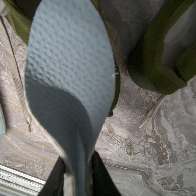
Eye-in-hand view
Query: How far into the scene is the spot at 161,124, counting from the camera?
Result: Approximately 8.6 inches.
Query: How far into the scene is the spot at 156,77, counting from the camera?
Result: Approximately 4.8 inches.
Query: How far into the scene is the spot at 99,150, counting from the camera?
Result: Approximately 8.9 inches.
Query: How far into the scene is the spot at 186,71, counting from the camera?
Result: Approximately 5.6 inches.
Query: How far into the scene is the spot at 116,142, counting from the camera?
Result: Approximately 8.8 inches.
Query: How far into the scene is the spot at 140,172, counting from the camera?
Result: Approximately 10.0 inches.
